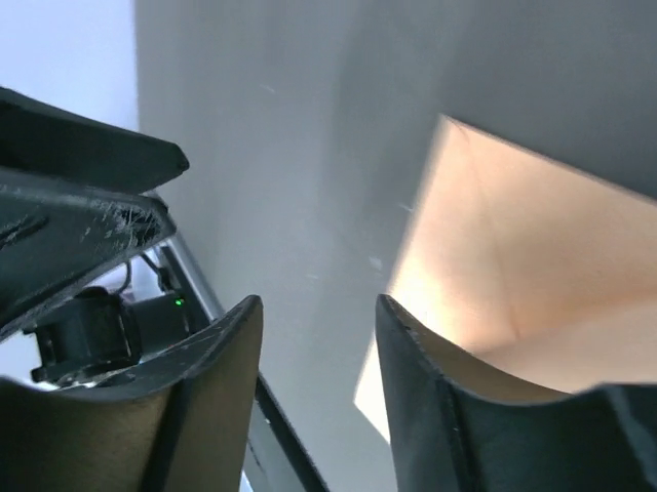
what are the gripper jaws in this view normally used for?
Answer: grasping and holding objects
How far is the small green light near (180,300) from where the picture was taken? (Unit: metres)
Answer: 0.461 m.
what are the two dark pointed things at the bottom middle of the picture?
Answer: gripper fingers
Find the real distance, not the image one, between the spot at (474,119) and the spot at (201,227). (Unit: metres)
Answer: 0.318 m.
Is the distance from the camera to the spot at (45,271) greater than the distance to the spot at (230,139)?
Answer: No.
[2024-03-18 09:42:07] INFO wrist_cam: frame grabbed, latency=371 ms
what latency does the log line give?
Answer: 371 ms
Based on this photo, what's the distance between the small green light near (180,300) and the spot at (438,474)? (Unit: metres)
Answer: 0.435 m.
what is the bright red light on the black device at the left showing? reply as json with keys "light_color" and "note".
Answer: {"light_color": "green", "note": "the small light on the black device is green, not red"}
